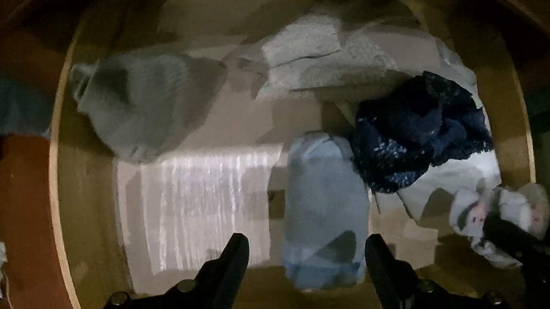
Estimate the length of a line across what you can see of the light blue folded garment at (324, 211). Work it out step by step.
Real size: about 5.2 cm
Opposite edges: (284, 210), (369, 213)
Size in pixels = sqrt((369 - 284)^2 + (213 - 210)^2) = 85 px
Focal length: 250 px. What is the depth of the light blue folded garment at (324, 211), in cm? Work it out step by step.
Distance from the camera = focal length * real size / size in pixels = 250 * 5.2 / 85 = 15.3 cm
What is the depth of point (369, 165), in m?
0.13
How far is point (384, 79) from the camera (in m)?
0.13
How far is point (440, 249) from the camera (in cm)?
20.1
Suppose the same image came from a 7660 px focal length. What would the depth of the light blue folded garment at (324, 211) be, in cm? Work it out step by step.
Distance from the camera = focal length * real size / size in pixels = 7660 * 5.2 / 85 = 468.6 cm
